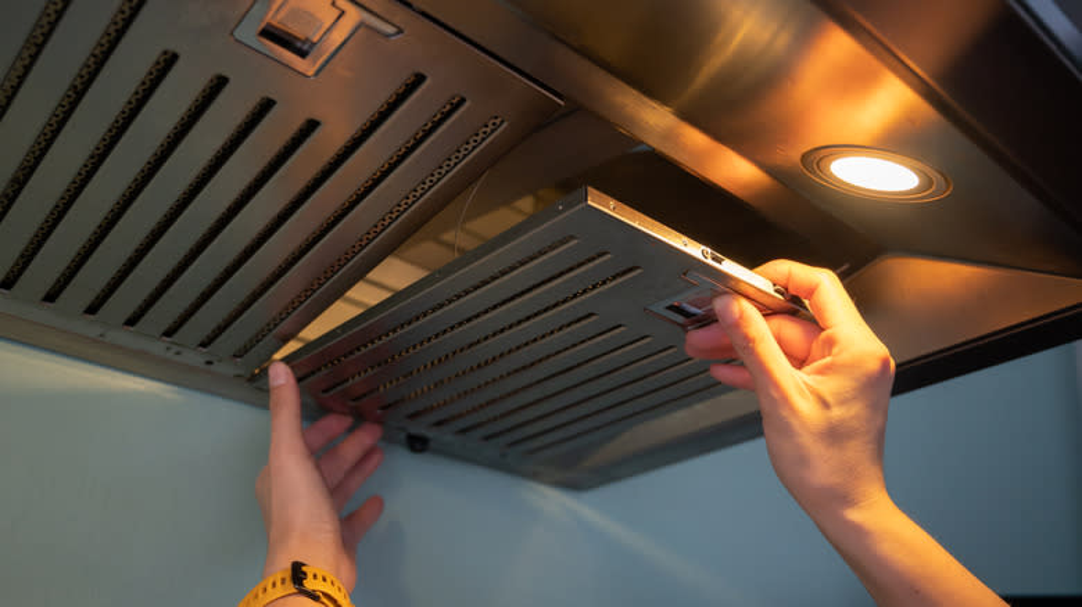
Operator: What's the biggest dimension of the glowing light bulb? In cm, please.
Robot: Around 4.6 cm, longest side.
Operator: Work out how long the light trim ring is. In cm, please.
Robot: 7.7 cm.
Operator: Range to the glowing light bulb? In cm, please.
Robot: It's about 59.8 cm away.
